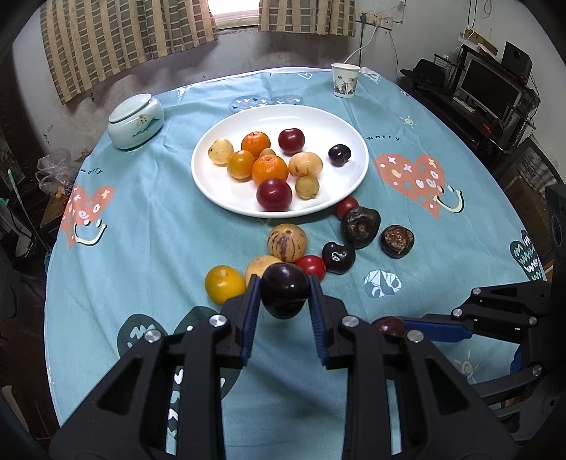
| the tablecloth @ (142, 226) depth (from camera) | 9.9 in |
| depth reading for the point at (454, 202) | 11.0 in |
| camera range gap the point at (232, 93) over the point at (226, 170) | 6.1 in |
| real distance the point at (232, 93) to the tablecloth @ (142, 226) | 15.5 in |
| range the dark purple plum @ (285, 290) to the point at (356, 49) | 51.3 in |
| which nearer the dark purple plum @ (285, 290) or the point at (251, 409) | the dark purple plum @ (285, 290) |
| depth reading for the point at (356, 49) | 33.4 in |
